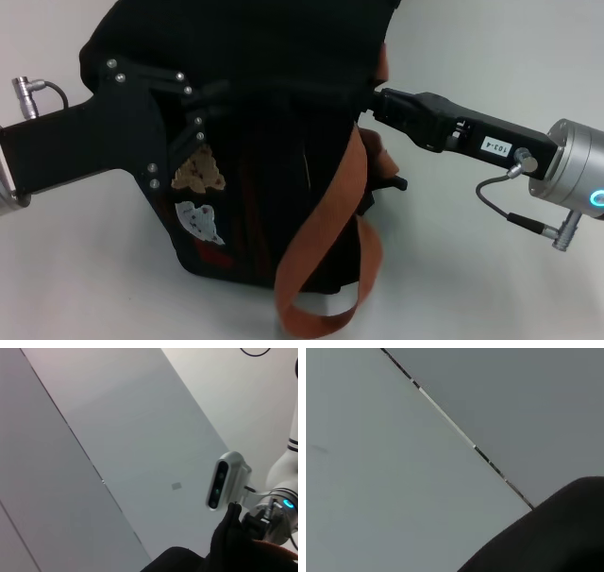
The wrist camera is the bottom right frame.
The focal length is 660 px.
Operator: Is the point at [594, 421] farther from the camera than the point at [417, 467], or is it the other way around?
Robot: The point at [417, 467]
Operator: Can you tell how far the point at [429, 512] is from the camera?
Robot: 89.7 cm
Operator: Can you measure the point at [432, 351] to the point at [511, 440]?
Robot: 15.6 cm
